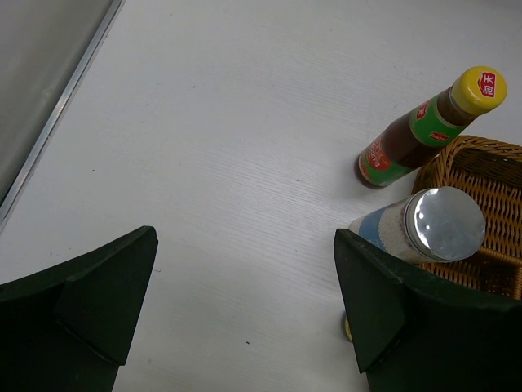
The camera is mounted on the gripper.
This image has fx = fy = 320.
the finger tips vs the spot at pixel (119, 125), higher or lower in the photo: lower
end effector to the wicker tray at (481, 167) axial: 19.6 centimetres
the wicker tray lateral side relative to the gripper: right
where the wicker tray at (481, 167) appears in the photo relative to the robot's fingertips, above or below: above
